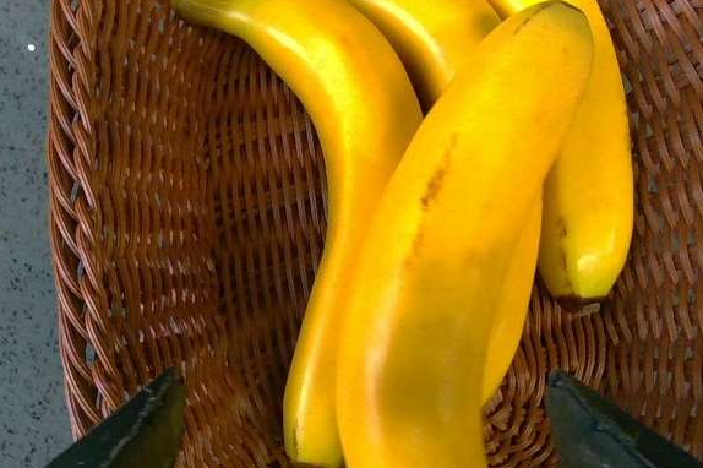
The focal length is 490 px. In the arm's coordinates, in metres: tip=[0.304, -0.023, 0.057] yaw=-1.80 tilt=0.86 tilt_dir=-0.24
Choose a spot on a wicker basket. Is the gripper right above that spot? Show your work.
Wicker basket: pixel (187, 200)
Going straight down, the gripper lands at: (353, 395)
Gap right in the image ≈ -0.062 m
Gap up in the image ≈ 0.077 m
Image right, in the arm's axes = (cos(yaw), sin(yaw)) = (cos(-1.80), sin(-1.80)) = (-0.227, -0.974)
Image up, in the arm's axes = (-sin(yaw), cos(yaw)) = (0.974, -0.227)
Move = gap right × image right + gap up × image up = -0.062 × (-0.227, -0.974) + 0.077 × (0.974, -0.227) = (0.089, 0.043) m
New position = tip + move = (0.304, -0.023) + (0.089, 0.043) = (0.393, 0.020) m
Length of the move = √(0.089² + 0.043²) = 0.099 m
Lined up (within 0.02 m)? 0.099 ≥ 0.02, so no
